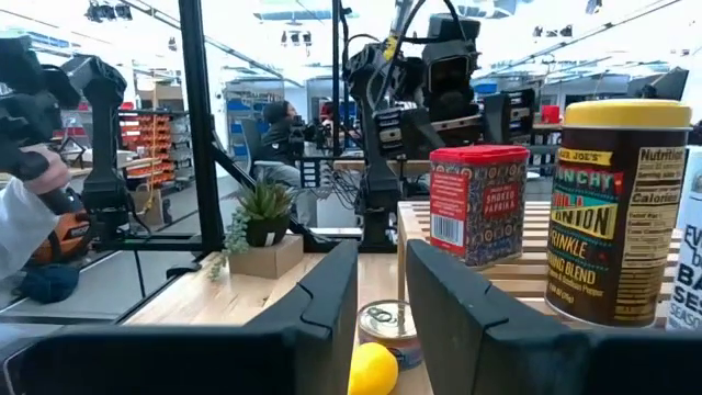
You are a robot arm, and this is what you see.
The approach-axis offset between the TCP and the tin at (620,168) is 5.3 cm.
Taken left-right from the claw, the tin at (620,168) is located 10.8 cm to the right.
